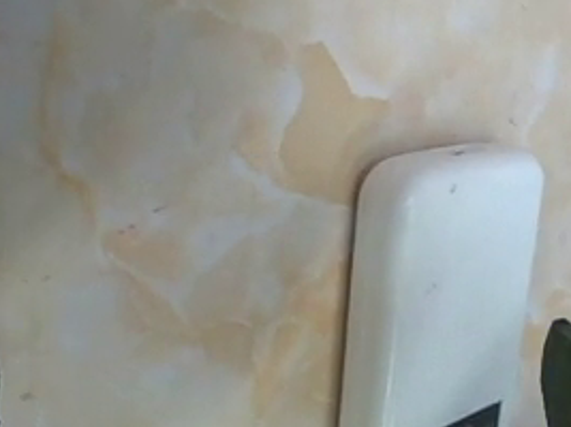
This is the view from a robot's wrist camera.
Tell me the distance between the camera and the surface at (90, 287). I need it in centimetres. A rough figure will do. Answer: 16 centimeters
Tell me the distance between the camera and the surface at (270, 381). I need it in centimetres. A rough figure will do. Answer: 20 centimeters
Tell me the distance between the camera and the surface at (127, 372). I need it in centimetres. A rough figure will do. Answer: 17 centimeters
